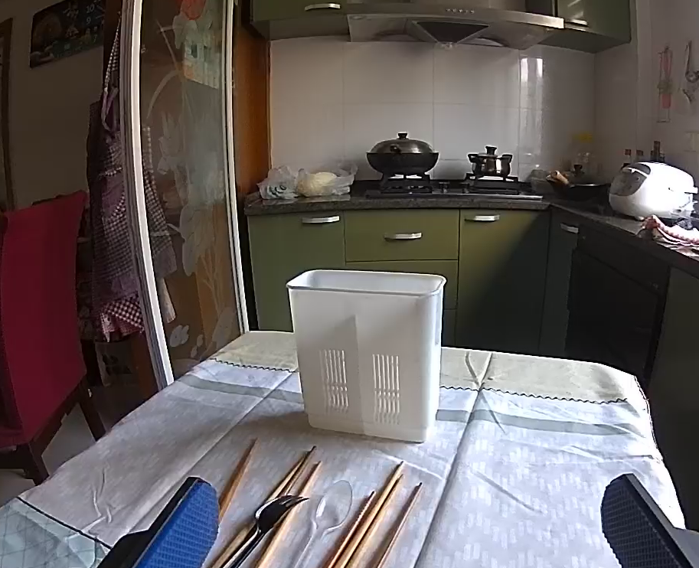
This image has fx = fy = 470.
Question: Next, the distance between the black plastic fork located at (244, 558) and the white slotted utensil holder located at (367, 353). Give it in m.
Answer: 0.21

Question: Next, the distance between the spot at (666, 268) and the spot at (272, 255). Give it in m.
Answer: 1.45

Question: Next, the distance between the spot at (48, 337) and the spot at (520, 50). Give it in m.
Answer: 2.39

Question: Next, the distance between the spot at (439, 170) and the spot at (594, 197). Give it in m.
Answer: 0.79

